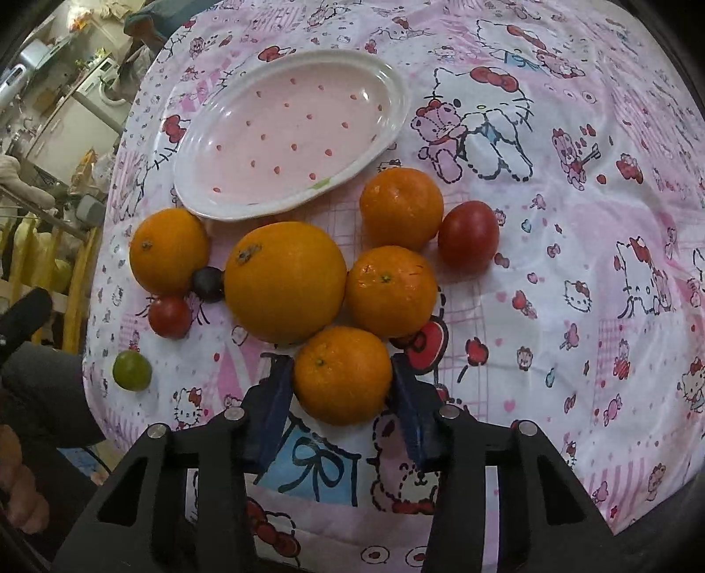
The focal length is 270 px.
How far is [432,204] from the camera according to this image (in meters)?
0.119

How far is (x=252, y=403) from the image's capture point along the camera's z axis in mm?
84

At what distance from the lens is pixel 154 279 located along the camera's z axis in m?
0.146

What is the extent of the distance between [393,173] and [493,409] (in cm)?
12.0

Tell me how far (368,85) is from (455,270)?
17.3cm

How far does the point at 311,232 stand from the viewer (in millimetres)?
122

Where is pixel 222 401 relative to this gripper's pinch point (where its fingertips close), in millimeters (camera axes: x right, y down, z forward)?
(-68, 24, 4)

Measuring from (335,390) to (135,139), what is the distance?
1.509 ft

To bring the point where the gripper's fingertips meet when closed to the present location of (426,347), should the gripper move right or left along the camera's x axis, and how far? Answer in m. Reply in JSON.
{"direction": "right", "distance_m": 0.039}

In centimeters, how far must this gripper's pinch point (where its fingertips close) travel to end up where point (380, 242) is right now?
6.5

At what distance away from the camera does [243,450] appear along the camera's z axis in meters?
0.065

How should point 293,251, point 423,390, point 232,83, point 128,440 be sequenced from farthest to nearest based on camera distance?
point 232,83 → point 128,440 → point 293,251 → point 423,390

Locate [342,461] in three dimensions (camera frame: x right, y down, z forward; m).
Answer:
(0.000, 0.076, 0.107)

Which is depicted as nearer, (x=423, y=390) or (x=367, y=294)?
(x=423, y=390)

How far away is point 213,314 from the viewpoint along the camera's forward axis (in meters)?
0.160

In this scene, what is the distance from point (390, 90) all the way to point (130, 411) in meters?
0.315

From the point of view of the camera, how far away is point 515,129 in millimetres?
131

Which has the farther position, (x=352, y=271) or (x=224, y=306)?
(x=224, y=306)

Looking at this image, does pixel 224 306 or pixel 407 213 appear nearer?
pixel 407 213

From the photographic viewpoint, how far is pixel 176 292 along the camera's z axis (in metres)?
0.157

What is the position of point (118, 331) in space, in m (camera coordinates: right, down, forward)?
(-0.188, 0.032, 0.171)

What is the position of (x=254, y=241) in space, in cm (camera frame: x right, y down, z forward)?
(-3.9, -2.3, 11.5)

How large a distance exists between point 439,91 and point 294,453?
0.855ft

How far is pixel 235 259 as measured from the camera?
115 mm

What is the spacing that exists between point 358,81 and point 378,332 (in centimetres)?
20.9

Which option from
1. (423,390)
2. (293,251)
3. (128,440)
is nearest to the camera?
(423,390)

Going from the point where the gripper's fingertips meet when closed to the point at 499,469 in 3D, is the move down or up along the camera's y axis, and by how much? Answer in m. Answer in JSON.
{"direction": "down", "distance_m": 0.019}
